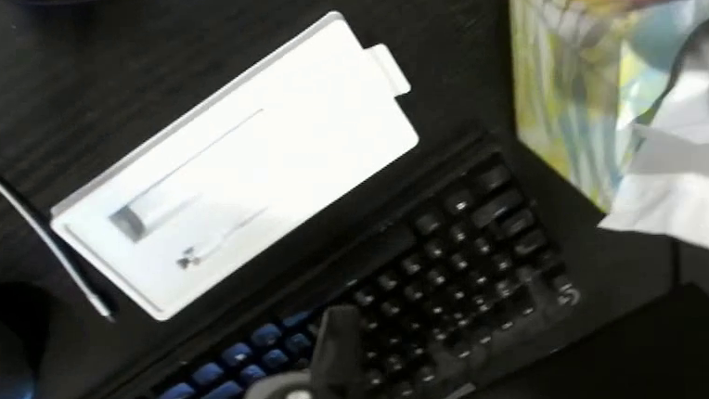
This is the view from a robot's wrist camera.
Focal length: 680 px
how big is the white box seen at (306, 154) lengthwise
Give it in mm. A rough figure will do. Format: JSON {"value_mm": 216}
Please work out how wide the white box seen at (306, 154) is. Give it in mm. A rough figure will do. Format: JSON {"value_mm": 98}
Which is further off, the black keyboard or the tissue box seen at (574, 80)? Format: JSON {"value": "black keyboard"}
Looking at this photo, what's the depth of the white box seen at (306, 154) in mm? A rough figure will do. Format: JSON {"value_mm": 431}
